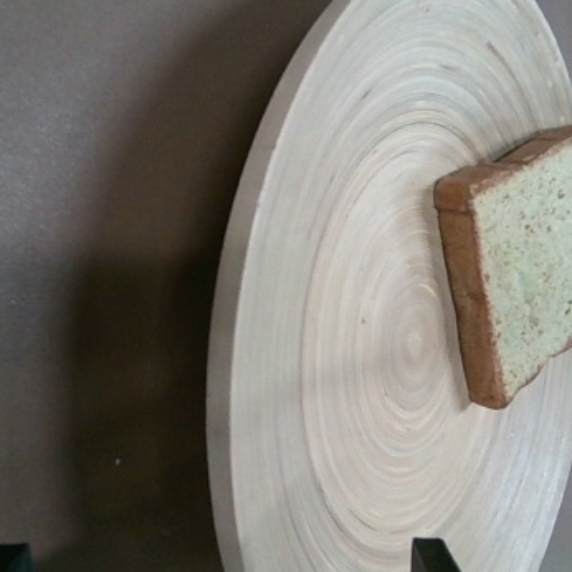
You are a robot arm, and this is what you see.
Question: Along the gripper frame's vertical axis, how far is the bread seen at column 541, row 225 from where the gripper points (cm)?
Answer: 9.0 centimeters up.

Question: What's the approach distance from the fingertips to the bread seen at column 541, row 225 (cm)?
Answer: 14.6 centimeters.

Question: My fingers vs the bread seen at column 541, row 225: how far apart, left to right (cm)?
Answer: 14.1 centimeters to the right.

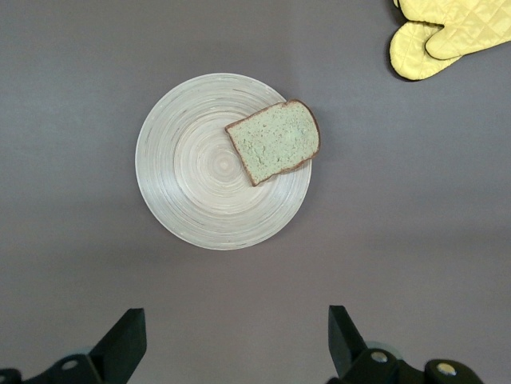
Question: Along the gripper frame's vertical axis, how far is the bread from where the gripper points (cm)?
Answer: 12.6 centimeters up.

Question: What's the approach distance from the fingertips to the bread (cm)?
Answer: 36.6 centimeters.

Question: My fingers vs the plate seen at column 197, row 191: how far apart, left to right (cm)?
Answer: 10.1 centimeters to the left.

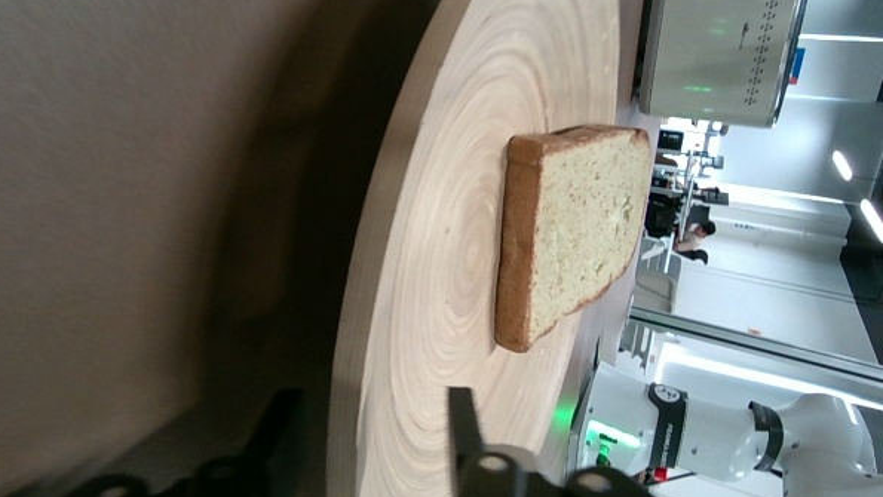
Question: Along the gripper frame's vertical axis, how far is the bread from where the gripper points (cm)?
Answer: 6.1 centimeters up.

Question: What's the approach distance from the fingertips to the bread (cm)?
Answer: 14.5 centimeters.

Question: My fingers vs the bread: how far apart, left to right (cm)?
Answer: 9.6 centimeters to the right.

